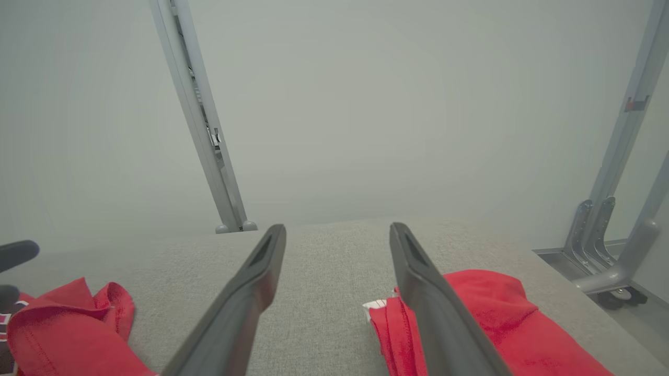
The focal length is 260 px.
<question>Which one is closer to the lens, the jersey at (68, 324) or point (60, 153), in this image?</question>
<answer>The nearer one is the jersey at (68, 324).</answer>
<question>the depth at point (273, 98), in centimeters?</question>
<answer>It's about 59 centimeters away.</answer>
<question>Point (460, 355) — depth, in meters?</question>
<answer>Roughly 0.06 meters.</answer>
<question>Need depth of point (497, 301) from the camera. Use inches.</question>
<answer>8 inches or so.</answer>
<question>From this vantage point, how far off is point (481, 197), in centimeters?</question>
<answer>Around 69 centimeters.</answer>
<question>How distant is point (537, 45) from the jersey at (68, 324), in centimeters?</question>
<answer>The distance is about 86 centimeters.</answer>
